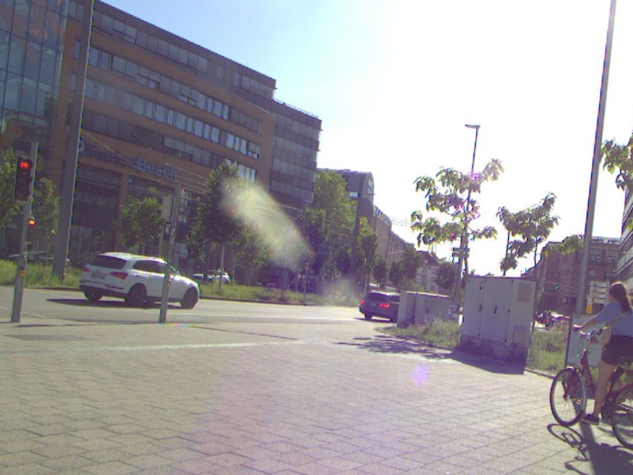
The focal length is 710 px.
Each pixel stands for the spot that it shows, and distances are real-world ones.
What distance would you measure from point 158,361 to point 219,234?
86.6 feet

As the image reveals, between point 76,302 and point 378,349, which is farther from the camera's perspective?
point 76,302

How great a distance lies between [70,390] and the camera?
785 centimetres

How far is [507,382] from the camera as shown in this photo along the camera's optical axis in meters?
11.9

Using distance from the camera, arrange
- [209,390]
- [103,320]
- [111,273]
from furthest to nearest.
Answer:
1. [111,273]
2. [103,320]
3. [209,390]

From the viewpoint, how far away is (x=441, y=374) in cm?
1219

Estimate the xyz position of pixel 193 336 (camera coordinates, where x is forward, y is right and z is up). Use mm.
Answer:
(15208, -2508, -2004)

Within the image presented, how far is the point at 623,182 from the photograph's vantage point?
1447 centimetres

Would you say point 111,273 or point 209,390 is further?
point 111,273

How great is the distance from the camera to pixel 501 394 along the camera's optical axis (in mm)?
10205

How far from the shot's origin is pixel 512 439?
22.7ft

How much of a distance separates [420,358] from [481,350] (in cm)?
272

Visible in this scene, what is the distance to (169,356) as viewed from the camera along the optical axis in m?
11.5

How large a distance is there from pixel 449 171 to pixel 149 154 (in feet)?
213

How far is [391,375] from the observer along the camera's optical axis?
11.5 meters

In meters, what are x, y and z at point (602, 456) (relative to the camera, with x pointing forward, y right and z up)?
(6.34, 2.71, -2.00)

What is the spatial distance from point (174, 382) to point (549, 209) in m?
24.7

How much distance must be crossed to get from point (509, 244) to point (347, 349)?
56.4 feet

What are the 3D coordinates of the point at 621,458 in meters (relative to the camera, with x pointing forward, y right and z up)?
(6.34, 2.91, -2.02)

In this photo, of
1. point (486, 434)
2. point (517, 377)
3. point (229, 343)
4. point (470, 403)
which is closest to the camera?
point (486, 434)

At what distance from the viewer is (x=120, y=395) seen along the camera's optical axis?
7717 millimetres

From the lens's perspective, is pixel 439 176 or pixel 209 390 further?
pixel 439 176

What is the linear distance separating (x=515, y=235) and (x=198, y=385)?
25200mm
